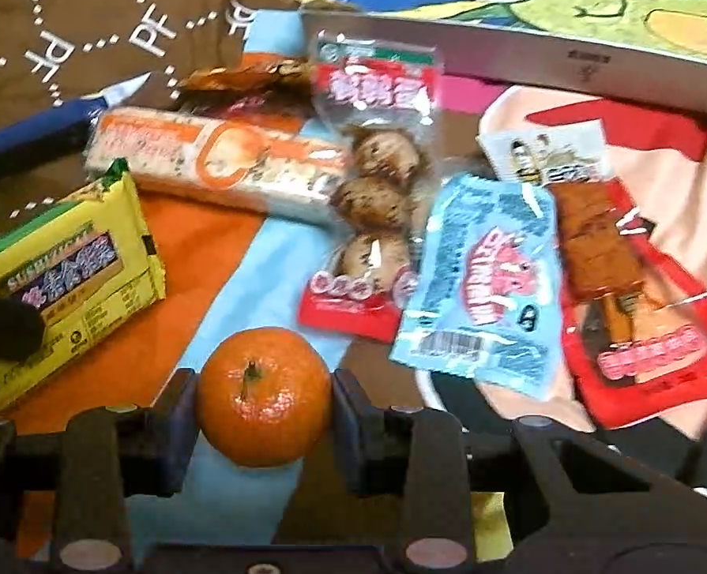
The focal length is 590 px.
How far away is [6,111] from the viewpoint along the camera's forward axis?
29.3 centimetres

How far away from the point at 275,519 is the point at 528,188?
0.17 metres

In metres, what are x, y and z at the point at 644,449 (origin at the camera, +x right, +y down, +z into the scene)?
(0.102, 0.056, 0.181)

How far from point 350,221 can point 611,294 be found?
0.12m

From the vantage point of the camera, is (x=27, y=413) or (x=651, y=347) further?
(x=651, y=347)

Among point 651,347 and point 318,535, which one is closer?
point 318,535

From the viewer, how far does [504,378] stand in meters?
0.22

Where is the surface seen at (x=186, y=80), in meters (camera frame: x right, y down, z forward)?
(-0.100, -0.126, 0.335)

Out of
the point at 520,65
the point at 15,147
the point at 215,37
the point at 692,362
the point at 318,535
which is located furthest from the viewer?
the point at 215,37

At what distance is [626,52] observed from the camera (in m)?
0.27

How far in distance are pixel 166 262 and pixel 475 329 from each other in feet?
0.44

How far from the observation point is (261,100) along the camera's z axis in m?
0.32

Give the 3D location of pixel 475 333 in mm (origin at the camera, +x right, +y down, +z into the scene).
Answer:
(47, 18, 224)

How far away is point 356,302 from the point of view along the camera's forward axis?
9.20 inches

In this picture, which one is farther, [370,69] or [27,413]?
[370,69]

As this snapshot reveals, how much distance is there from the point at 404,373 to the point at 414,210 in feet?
0.25

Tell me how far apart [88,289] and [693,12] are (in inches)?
18.06

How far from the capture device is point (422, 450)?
0.09 metres

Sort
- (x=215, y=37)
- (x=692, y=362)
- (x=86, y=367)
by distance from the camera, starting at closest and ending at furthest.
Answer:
(x=86, y=367), (x=692, y=362), (x=215, y=37)

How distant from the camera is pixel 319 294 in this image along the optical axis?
23.3 centimetres

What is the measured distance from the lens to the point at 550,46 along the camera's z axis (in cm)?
28.2

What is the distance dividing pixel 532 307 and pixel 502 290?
0.046 ft

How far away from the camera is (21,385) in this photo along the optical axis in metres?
0.17
